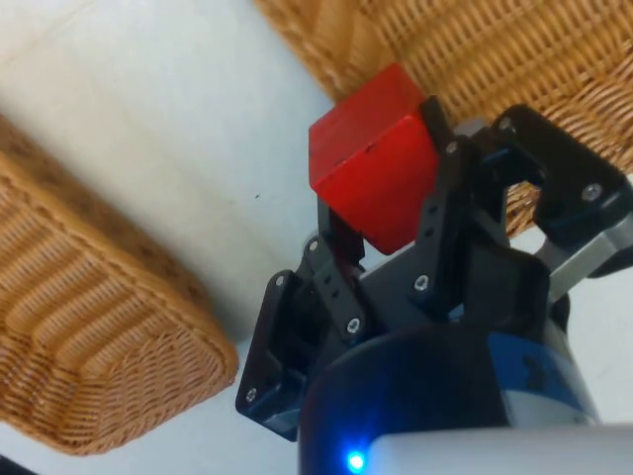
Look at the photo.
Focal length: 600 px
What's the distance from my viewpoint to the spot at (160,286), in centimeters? 37.5 centimeters
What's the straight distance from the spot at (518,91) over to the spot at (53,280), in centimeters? 34.0 centimeters
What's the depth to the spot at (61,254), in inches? 16.8 inches
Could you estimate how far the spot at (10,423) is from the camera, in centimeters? 46.4 centimeters
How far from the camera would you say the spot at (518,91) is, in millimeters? 336 millimeters
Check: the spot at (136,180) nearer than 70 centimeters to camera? yes
